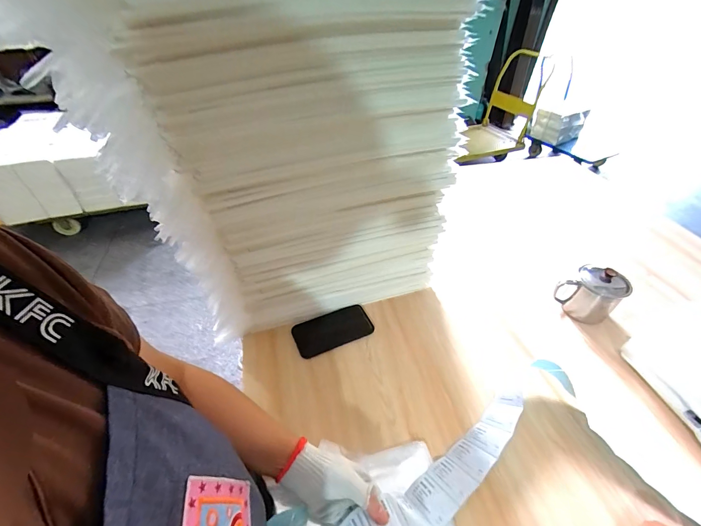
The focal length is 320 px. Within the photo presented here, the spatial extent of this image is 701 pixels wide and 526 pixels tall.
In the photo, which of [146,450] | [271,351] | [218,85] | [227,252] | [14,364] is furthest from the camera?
[271,351]

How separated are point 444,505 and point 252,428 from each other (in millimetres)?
267

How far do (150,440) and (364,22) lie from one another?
0.429 meters

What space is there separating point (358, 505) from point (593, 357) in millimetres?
506

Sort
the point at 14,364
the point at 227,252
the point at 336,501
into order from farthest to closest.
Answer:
1. the point at 227,252
2. the point at 336,501
3. the point at 14,364

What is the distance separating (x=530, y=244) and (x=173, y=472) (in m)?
1.253

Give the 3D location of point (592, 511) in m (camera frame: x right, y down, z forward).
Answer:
(0.321, 0.330, 0.425)

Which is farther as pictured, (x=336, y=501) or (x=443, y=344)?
(x=443, y=344)

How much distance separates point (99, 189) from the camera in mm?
1805

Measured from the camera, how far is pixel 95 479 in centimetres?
17.7

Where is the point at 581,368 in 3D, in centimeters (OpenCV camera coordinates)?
(41.9, 19.1, 58.2)

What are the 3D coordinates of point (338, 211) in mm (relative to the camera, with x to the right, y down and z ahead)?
(-19, -81, 507)

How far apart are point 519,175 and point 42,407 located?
4.145ft

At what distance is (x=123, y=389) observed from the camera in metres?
0.217

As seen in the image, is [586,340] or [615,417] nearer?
[615,417]

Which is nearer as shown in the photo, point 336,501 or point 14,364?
point 14,364

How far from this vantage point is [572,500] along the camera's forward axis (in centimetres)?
43.3

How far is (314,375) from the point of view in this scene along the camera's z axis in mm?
570

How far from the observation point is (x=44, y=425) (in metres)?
0.170

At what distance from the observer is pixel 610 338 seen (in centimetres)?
61.9

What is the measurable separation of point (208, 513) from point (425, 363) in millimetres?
450

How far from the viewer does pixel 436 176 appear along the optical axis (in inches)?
20.30

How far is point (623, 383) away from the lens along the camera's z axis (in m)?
0.558
